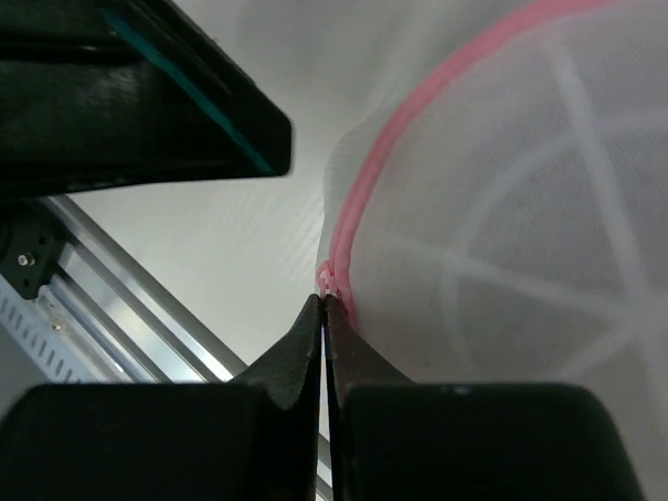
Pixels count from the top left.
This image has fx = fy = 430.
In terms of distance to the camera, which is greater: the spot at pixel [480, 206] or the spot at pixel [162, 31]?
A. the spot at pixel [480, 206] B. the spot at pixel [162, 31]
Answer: A.
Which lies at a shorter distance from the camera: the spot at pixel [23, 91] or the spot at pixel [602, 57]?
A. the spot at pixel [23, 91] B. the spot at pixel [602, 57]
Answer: A.
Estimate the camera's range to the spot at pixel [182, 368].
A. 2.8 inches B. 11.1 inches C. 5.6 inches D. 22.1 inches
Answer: B.
